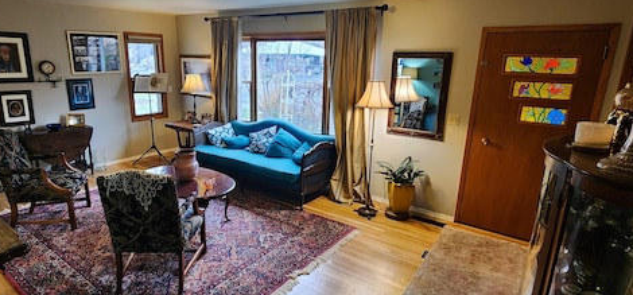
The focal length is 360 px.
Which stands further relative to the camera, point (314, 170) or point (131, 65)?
point (131, 65)

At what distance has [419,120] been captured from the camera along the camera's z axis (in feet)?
13.2

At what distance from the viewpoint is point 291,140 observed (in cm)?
466

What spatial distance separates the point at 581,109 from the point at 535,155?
0.52 meters

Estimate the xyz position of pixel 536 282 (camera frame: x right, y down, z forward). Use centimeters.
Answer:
(91, 56, 155)

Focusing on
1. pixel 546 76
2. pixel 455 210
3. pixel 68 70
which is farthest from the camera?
pixel 68 70

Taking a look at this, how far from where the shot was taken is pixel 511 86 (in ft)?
11.5

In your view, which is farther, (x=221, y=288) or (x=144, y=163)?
(x=144, y=163)

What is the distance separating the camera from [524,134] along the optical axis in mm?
3497

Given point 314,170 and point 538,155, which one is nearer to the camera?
point 538,155

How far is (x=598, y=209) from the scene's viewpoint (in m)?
1.26

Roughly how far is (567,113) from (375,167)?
1.95 metres

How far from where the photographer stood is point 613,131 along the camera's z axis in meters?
1.54

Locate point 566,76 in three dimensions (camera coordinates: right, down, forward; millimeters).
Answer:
(2154, -617, 3270)

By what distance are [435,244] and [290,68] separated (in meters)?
2.92

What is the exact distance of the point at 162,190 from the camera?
7.60ft

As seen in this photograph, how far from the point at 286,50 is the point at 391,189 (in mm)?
2375

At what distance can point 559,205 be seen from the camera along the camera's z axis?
4.61 feet

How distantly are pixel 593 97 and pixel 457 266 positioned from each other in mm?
1827

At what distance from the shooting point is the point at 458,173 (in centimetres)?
390

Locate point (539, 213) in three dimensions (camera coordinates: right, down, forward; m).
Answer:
(1.06, 0.32, 1.79)

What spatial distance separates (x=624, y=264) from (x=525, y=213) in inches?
103

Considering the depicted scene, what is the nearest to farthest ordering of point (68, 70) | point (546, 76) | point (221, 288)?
point (221, 288) → point (546, 76) → point (68, 70)
